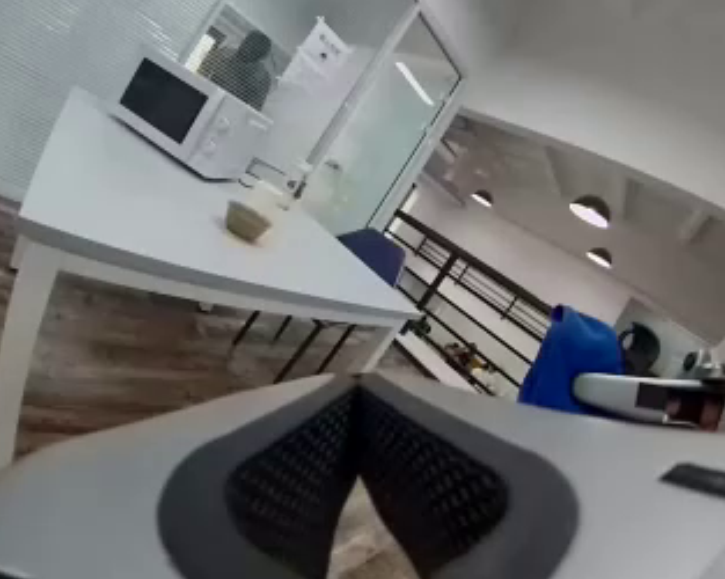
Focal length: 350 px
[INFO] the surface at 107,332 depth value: 116.1 cm
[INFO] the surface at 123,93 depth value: 79.5 cm
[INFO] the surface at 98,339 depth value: 110.8 cm
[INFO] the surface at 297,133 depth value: 204.1 cm
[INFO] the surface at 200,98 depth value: 81.1 cm
